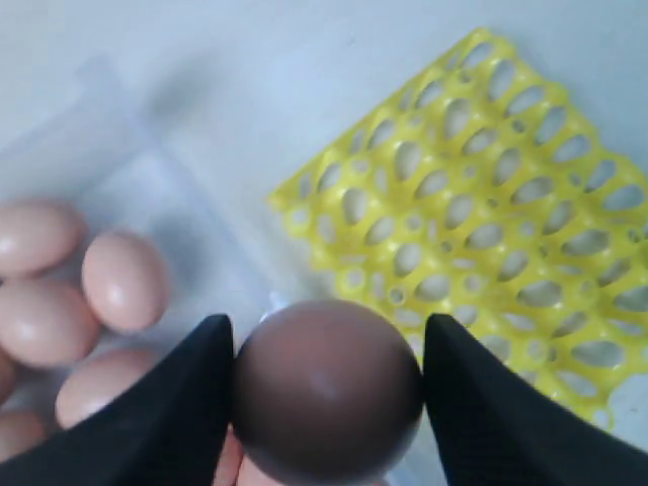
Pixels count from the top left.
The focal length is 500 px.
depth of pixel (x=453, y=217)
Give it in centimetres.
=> Approximately 31.7 centimetres.
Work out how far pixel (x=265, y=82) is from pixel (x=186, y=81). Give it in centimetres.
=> Approximately 5.7 centimetres.
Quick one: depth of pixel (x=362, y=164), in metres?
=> Approximately 0.315 metres.
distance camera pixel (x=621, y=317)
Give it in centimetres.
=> Approximately 30.6 centimetres.
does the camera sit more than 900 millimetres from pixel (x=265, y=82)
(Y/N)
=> N.
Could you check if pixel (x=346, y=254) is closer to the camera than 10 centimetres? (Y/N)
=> N.
